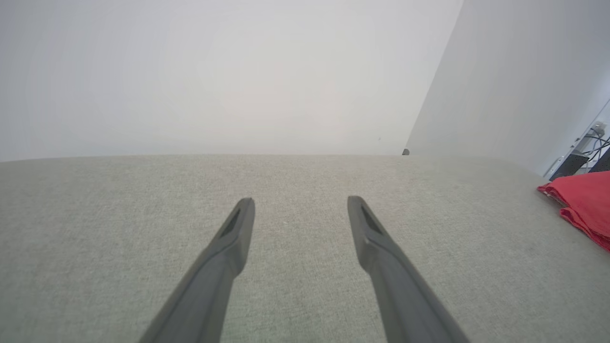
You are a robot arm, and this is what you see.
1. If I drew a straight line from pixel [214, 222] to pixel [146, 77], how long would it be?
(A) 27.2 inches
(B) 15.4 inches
(B)
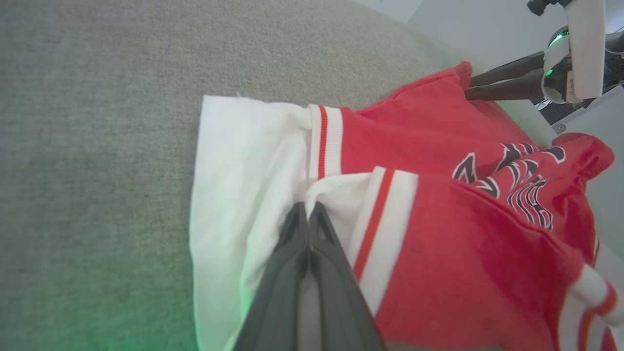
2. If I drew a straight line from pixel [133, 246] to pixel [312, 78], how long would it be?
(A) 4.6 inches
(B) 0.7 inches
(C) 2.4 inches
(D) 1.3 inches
(A)
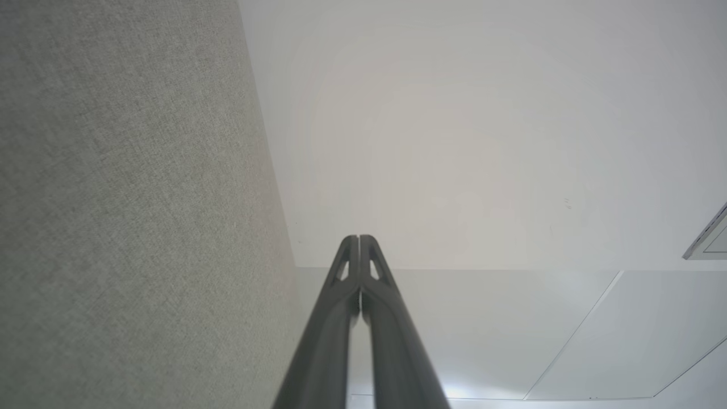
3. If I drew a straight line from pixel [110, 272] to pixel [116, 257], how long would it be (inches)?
0.3 inches
